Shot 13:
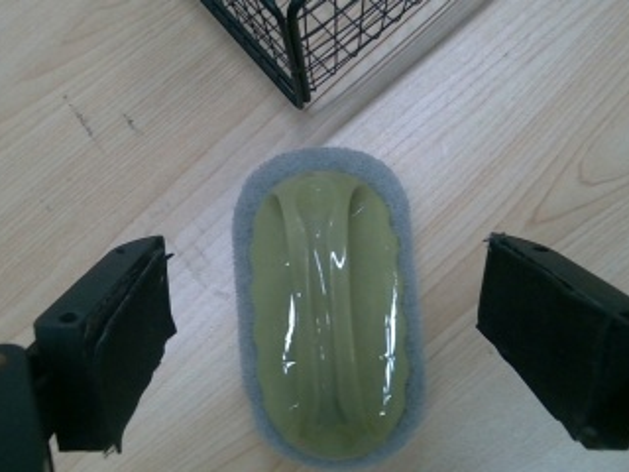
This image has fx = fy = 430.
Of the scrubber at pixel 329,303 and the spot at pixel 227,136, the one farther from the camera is the spot at pixel 227,136.
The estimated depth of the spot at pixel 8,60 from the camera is 227 millimetres.
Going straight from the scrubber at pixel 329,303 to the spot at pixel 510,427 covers 107 millimetres.
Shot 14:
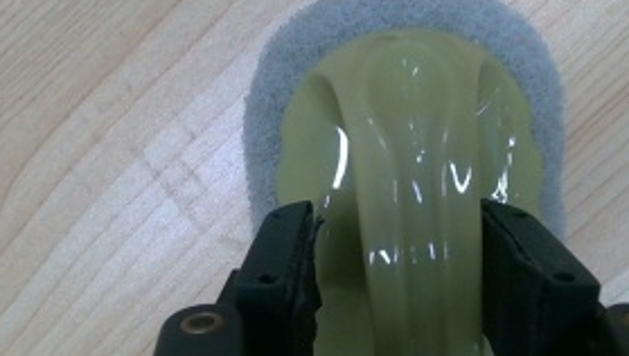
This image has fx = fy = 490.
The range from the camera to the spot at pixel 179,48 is 146 millimetres.
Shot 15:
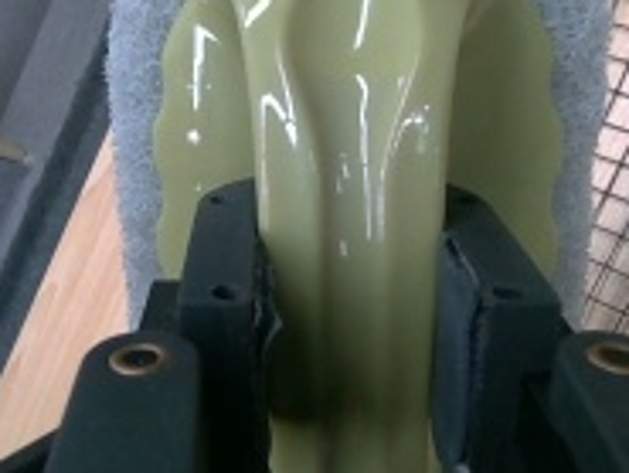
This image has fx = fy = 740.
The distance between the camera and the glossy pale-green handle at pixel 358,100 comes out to 86 millimetres.
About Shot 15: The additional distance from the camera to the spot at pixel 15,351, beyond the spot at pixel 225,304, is 386 millimetres.
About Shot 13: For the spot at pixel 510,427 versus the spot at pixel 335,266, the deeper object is the spot at pixel 510,427.
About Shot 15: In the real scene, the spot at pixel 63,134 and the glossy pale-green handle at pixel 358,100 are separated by 1454 millimetres, point to point.
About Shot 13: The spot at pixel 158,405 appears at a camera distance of 204 millimetres.
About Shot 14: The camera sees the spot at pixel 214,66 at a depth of 146 millimetres.
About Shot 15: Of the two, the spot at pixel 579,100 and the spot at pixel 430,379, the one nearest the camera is the spot at pixel 430,379.
